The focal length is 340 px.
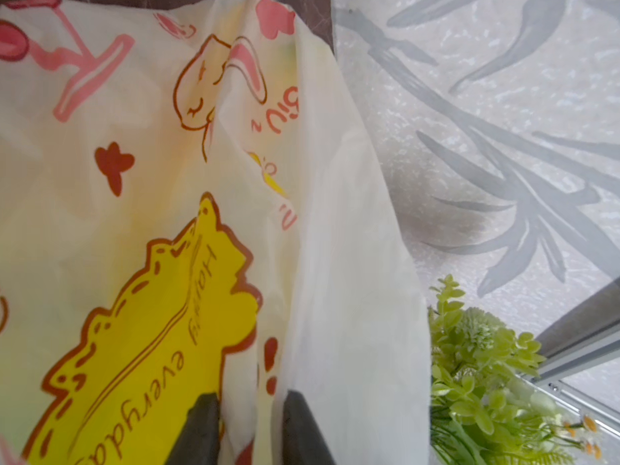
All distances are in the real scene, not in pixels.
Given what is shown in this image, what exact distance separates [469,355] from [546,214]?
190mm

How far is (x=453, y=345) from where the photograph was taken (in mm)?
418

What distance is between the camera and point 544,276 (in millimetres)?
548

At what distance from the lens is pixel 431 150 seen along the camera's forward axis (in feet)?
1.530

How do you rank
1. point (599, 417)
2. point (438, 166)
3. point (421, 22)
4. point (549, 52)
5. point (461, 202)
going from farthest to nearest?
1. point (599, 417)
2. point (461, 202)
3. point (438, 166)
4. point (421, 22)
5. point (549, 52)

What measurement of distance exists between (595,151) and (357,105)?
240 millimetres

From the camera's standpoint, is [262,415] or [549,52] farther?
[549,52]

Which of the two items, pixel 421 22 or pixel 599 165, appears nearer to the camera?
pixel 421 22

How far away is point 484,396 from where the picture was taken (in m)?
0.372

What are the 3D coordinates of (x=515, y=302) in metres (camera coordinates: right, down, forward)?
(0.329, 0.106, 0.634)

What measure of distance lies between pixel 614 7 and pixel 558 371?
548 mm

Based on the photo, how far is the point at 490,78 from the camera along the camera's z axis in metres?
0.360

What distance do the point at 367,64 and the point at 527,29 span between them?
0.148m

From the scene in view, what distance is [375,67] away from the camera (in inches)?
15.95

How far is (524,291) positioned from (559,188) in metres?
0.228

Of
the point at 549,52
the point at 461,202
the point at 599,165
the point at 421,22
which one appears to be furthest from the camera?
the point at 461,202

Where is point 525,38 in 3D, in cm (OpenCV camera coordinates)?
(17.8, -15.6, 32.0)

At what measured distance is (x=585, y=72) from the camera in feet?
1.055

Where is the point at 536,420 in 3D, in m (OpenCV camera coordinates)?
(0.204, 0.163, 0.364)

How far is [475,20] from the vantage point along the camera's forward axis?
32.4 centimetres

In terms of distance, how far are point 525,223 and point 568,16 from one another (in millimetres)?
250

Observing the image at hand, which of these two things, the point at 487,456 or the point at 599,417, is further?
the point at 599,417

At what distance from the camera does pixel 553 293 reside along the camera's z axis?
56.7 cm
